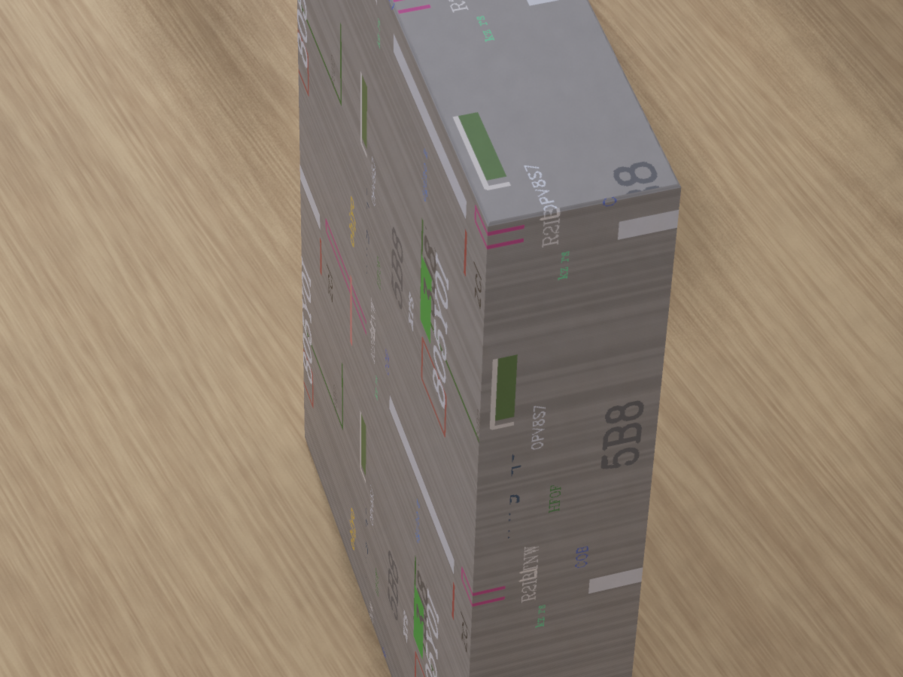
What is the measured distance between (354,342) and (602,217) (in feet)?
0.720

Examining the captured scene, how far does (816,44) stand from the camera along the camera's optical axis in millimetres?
1378

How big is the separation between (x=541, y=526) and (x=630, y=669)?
0.287ft

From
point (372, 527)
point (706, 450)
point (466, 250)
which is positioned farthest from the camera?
point (706, 450)

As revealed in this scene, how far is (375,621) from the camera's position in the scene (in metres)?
1.158

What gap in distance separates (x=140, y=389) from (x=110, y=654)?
0.125 metres

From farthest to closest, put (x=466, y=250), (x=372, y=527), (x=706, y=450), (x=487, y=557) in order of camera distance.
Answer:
(x=706, y=450), (x=372, y=527), (x=487, y=557), (x=466, y=250)

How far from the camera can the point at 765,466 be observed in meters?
1.220

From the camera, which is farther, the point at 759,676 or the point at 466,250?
the point at 759,676

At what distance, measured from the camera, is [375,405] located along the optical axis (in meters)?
1.077

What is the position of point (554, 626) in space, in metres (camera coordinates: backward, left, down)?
(-1.013, -0.032, 0.088)

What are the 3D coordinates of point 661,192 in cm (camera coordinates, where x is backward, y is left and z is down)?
(-88.5, -5.6, -3.9)

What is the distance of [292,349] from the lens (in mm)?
1255

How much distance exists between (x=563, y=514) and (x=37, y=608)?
268 mm

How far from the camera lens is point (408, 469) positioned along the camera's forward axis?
3.433ft

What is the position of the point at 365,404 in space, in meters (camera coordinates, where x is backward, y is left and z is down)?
(-1.094, 0.028, 0.022)

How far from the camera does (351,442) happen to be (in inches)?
44.59

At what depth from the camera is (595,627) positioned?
102.0 centimetres

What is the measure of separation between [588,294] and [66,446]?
364mm

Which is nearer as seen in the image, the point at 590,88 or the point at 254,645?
the point at 590,88

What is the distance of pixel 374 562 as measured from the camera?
1137mm

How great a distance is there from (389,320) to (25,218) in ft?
1.025
